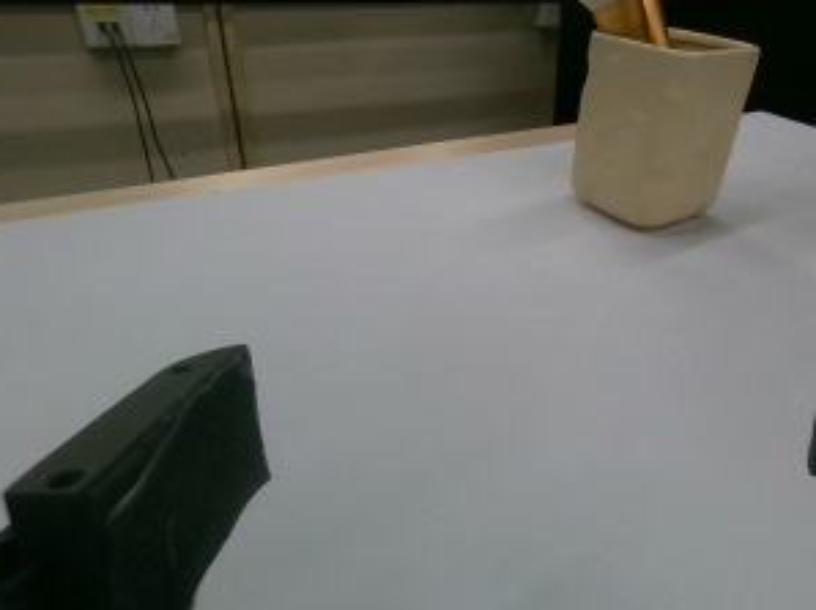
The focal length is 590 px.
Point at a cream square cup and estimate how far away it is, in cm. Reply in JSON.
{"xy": [661, 127], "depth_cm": 34.2}
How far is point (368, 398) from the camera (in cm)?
23.9
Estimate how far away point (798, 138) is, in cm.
59.6
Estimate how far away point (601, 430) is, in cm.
23.1
